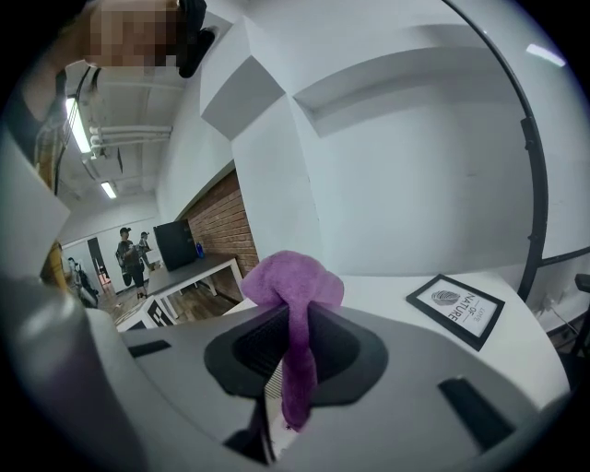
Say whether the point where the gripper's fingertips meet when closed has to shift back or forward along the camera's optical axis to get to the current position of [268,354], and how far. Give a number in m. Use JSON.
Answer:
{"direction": "back", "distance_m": 0.034}

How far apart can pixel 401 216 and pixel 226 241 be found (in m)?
1.431

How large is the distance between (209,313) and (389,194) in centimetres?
231.6

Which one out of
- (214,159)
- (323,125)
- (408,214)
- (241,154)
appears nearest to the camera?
(408,214)

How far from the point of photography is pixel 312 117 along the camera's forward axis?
0.535m

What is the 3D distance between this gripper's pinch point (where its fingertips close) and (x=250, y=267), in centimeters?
121.0

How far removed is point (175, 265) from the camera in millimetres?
1199

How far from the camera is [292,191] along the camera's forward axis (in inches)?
19.78

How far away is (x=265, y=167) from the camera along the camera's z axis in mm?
546

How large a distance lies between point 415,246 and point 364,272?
25.5cm

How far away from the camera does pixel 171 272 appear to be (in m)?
1.098

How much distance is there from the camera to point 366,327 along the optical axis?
0.058 metres

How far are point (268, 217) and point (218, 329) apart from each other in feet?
1.883

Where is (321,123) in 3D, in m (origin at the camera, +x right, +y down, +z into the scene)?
(0.102, -0.498, 0.530)

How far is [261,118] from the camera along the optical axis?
0.487 metres

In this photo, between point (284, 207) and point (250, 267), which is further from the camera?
point (250, 267)

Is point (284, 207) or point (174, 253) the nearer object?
point (284, 207)

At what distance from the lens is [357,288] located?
38.7 centimetres

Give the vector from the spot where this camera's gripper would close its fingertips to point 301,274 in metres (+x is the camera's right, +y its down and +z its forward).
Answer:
(0.009, -0.023, -0.006)

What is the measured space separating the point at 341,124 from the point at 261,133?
34.2 cm

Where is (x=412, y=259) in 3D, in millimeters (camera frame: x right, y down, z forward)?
(470, 108, 478)

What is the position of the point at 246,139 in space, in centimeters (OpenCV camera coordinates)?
(-24.6, -44.4, 56.6)

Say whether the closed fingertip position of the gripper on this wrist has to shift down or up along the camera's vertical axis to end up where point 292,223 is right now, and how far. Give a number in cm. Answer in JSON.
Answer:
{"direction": "up", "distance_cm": 9.1}

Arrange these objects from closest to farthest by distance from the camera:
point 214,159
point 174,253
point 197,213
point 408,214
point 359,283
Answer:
1. point 359,283
2. point 408,214
3. point 214,159
4. point 174,253
5. point 197,213

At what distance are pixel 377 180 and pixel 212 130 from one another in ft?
3.756

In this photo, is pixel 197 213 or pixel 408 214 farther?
pixel 197 213

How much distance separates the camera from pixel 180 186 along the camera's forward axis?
1.460 metres
